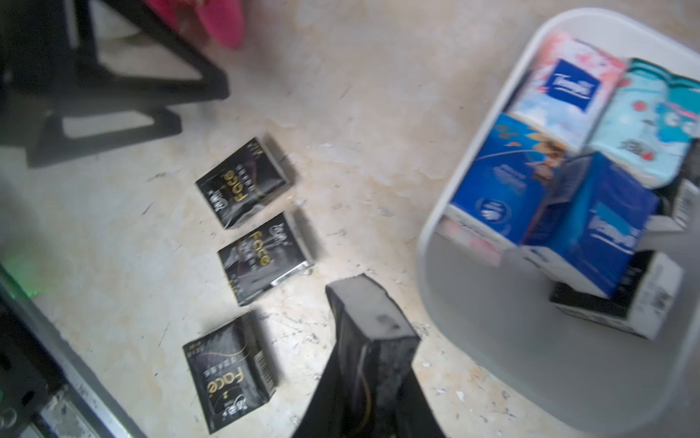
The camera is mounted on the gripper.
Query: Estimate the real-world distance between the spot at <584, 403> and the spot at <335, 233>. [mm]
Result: approximately 197 millimetres
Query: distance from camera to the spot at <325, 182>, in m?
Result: approximately 0.224 metres
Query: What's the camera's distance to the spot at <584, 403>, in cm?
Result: approximately 15.2 centimetres
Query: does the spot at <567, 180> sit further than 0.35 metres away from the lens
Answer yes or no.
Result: no
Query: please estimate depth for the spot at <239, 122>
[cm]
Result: approximately 23.4 centimetres
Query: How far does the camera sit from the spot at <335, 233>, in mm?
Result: approximately 218 millimetres
